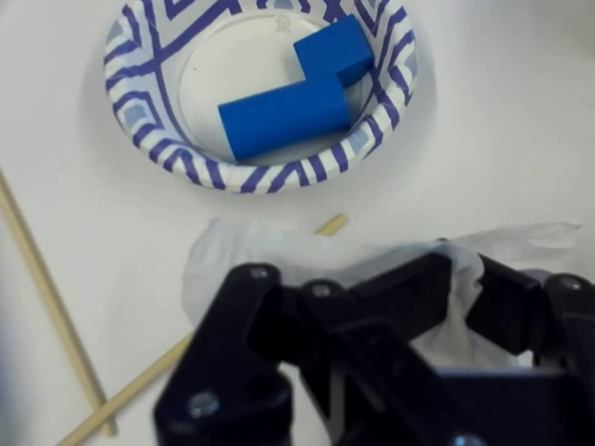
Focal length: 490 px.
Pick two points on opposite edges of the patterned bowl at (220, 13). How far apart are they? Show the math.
True size ≈ 14.7 cm
Opposite edges: (105, 77), (415, 77)
Size in pixels = 415 − 105 = 310 px
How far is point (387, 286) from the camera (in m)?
0.12
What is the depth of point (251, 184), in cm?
21.6
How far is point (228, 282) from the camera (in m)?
0.12
